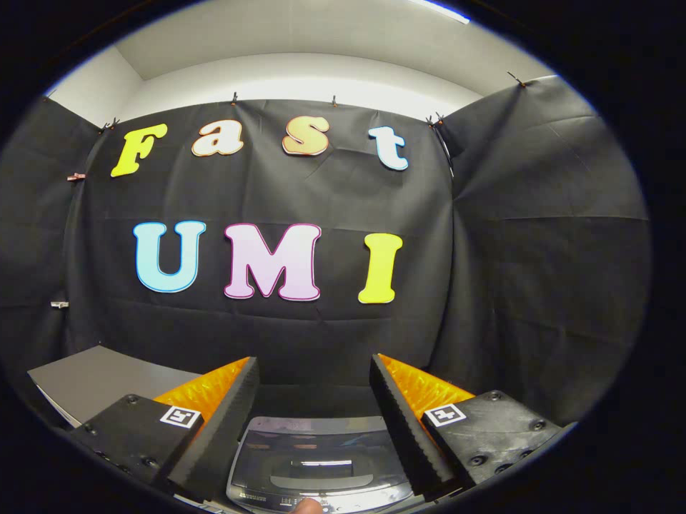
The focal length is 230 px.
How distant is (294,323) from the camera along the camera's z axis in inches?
32.25

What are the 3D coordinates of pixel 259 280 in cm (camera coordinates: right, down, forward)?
(-30.0, 9.6, 80.6)

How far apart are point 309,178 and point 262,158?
21.4 cm

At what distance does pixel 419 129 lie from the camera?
3.250 ft

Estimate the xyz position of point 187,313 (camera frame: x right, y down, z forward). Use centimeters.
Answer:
(-58.8, 24.4, 72.8)

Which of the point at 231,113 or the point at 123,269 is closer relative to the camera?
the point at 123,269

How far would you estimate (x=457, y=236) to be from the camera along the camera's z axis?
0.930 meters

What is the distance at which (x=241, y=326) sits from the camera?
2.550 feet

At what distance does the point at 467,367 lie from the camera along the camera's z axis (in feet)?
2.414

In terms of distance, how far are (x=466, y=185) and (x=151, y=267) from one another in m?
1.364

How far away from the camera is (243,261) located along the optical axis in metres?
0.796

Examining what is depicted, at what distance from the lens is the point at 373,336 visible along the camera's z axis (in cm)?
86.6

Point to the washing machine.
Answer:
[318,463]

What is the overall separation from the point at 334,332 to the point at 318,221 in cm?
48.1

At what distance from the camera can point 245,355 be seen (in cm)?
76.8

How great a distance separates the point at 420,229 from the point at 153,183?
3.747 ft
